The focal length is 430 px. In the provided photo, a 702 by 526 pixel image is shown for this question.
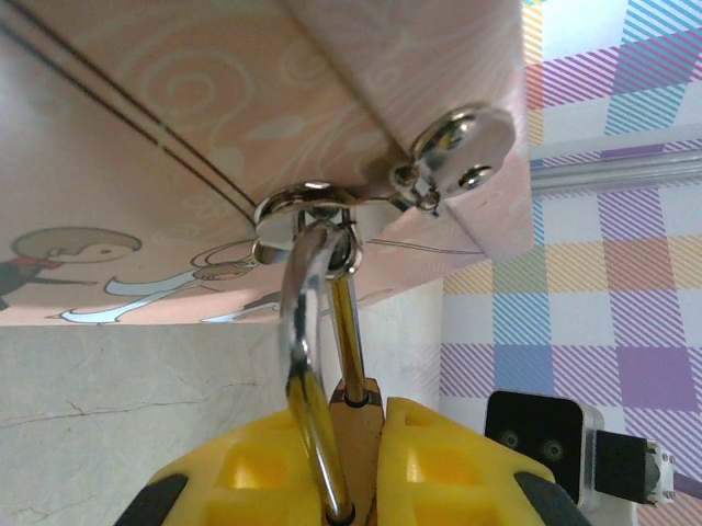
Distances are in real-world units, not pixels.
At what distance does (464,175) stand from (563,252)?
0.74 metres

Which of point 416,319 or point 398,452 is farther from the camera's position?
point 416,319

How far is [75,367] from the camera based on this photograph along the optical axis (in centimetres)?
13.9

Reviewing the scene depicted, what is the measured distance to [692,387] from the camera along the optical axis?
589 millimetres

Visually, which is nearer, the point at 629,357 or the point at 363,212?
the point at 363,212

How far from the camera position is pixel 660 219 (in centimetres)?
68.5

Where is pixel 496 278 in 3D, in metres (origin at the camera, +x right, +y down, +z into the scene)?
(0.265, 0.025, 0.752)

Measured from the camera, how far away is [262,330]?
23.7cm

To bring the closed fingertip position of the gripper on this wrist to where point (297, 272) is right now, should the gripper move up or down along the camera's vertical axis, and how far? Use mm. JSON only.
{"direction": "up", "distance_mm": 34}

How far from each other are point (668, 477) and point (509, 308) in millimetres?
576

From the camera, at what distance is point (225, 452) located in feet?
0.23

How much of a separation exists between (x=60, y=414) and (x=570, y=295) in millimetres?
723

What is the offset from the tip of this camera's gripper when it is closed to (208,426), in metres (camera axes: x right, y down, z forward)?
(-0.063, 0.039, 0.102)

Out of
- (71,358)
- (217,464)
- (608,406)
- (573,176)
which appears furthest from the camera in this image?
(573,176)

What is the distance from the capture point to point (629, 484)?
0.516ft

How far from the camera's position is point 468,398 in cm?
69.2

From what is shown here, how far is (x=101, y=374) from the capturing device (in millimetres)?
147

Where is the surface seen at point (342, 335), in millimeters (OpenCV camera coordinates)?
(0, 15, 89)

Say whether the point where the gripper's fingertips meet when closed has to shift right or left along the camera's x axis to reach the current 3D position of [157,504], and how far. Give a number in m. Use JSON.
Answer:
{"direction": "left", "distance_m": 0.026}

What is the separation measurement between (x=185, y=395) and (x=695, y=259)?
29.97 inches

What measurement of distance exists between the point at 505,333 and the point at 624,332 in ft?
0.56

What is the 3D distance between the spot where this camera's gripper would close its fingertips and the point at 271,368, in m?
0.16

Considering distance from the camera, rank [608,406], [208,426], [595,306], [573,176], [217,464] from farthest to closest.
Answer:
1. [573,176]
2. [595,306]
3. [608,406]
4. [208,426]
5. [217,464]

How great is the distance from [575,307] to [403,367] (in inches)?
14.50

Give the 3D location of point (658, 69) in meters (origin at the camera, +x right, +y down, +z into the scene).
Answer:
(0.406, -0.252, 0.551)

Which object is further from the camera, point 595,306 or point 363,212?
point 595,306

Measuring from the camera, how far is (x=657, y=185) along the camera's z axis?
2.315ft
